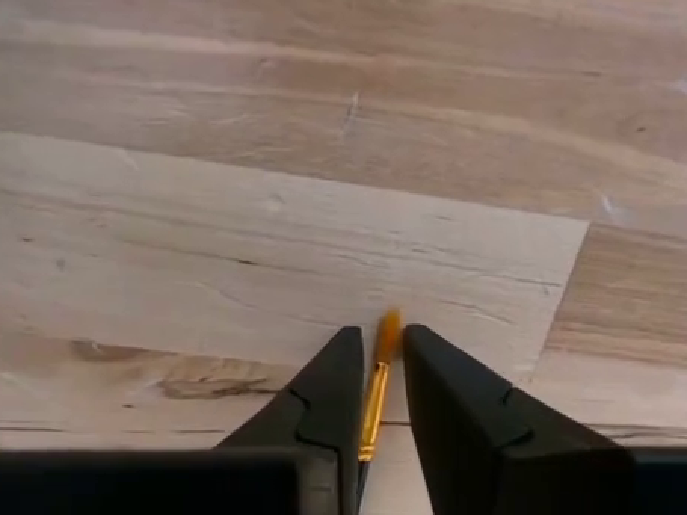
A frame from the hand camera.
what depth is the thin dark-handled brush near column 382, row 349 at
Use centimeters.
11.2 cm.
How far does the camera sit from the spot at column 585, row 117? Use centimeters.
9.3 cm.
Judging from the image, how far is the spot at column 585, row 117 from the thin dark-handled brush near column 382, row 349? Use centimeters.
6.3 cm.
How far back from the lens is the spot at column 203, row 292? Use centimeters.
10.5 cm.
